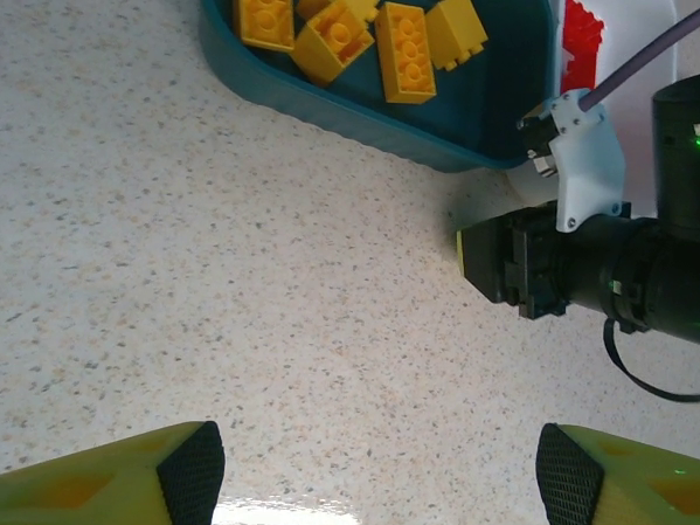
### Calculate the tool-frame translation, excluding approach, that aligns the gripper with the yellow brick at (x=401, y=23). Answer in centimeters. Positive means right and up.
[1.3, 8.9]

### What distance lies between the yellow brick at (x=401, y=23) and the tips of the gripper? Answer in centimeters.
31.5

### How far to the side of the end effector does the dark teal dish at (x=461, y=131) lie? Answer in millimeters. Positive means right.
64

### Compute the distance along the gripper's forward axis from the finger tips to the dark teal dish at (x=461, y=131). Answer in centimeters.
31.8

